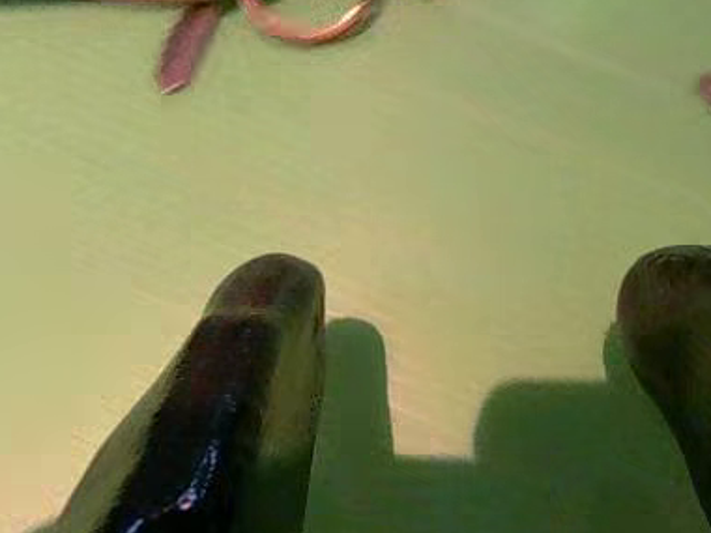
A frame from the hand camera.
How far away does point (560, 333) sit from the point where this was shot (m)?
0.127 m
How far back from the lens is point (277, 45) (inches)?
5.9 in
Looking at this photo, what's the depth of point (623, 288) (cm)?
11.3 cm
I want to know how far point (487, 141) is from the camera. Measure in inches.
5.6 in
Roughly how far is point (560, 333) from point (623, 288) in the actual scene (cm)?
1.7 cm
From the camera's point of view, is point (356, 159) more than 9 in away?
no
